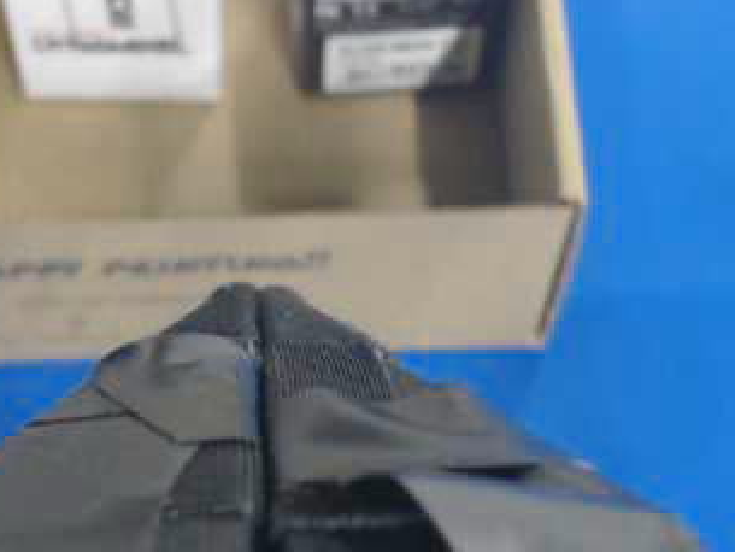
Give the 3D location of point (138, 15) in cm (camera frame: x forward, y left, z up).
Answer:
(39.4, 5.9, 6.7)

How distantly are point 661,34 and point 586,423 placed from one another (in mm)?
126

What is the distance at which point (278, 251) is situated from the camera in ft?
1.143

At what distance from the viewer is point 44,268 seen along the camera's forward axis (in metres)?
0.347

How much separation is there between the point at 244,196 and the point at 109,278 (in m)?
0.065

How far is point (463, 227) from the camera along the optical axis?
0.343 metres

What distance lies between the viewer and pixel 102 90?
41.9cm

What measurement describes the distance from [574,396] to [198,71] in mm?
132

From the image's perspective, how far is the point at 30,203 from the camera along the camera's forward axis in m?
0.405

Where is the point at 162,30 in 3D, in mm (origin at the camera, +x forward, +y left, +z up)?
(399, 53, 64)

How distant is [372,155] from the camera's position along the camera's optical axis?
41.7cm

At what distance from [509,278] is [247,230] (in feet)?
0.214

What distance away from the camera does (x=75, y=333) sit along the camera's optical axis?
37.4cm

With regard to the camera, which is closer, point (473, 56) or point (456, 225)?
point (456, 225)

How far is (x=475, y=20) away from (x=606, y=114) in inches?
1.97

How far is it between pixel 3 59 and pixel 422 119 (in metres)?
0.119

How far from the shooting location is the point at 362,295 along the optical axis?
14.46 inches

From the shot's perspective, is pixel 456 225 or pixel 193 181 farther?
pixel 193 181

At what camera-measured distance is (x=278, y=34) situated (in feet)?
1.431

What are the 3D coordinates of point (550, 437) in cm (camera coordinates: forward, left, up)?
(37.8, -4.5, -3.9)

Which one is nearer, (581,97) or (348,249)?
(348,249)
